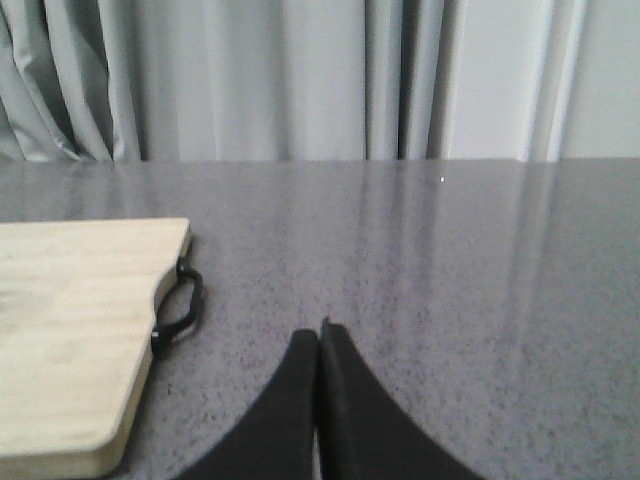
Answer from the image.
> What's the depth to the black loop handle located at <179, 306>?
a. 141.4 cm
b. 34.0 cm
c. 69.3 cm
b.
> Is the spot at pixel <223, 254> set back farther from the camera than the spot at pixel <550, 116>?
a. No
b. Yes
a.
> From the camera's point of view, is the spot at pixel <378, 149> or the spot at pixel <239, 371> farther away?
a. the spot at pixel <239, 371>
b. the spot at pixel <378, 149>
b.
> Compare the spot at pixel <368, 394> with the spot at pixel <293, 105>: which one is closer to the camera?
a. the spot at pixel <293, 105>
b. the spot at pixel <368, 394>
b.
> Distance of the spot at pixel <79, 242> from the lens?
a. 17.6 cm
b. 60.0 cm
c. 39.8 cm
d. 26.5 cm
c.
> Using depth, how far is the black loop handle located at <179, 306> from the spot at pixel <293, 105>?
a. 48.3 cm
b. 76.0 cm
a.
